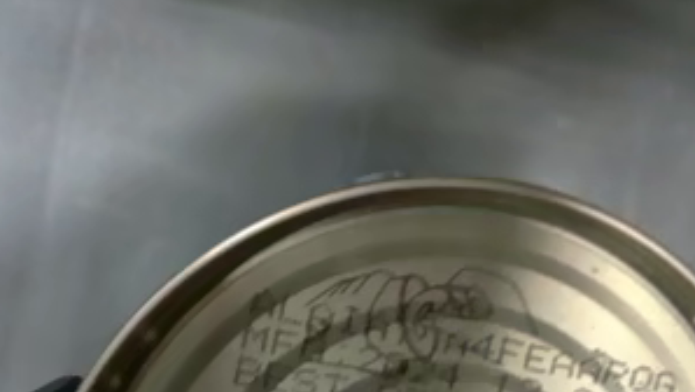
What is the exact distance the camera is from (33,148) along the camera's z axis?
109mm

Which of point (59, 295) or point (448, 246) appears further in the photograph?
point (59, 295)

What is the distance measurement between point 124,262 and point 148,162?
14 millimetres

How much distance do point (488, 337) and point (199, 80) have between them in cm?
5.4

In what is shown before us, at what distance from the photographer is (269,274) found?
0.080 metres

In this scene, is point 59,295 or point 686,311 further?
point 59,295

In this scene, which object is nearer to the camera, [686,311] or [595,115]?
[686,311]

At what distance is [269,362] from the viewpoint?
0.263ft

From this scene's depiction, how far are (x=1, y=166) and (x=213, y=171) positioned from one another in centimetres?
2.7

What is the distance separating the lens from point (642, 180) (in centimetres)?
10.8

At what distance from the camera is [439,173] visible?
0.356 ft

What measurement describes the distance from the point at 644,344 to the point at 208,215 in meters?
0.061

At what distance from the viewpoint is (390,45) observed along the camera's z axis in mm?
107

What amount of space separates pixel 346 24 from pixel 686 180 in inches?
2.19

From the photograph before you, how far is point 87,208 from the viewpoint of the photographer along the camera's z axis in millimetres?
110

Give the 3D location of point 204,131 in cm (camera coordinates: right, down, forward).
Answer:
(-1.9, -0.9, 10.9)

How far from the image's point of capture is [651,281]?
79 millimetres

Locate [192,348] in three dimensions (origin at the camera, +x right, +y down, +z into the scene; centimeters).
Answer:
(-1.5, 1.5, 8.0)

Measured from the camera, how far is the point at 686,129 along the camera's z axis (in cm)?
10.7

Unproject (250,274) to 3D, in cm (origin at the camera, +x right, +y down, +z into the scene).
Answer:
(-0.9, 0.8, 8.0)

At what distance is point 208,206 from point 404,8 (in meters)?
0.039
